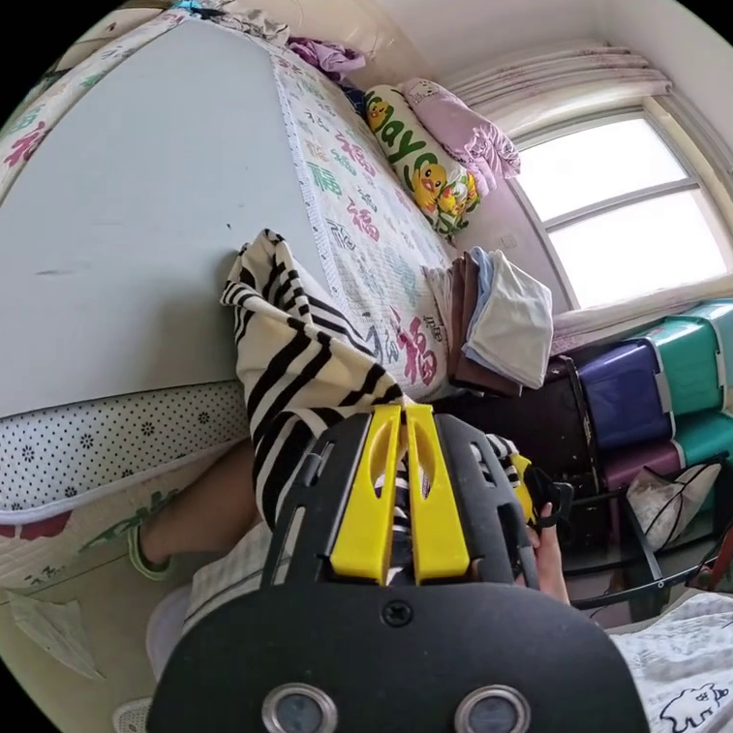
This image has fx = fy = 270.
Depth order question: does the spot at pixel (612, 214) come after the spot at pixel (362, 601) going away from the camera? Yes or no? Yes.
Is the spot at pixel (364, 485) further away from the camera than the spot at pixel (646, 368)? Yes or no? No.
The spot at pixel (364, 485) to the spot at pixel (463, 273), how far? About 878 mm, straight-line.
Is the distance from the camera to the spot at pixel (177, 298) smaller than the distance from the camera to the spot at pixel (564, 309)? Yes or no? Yes.
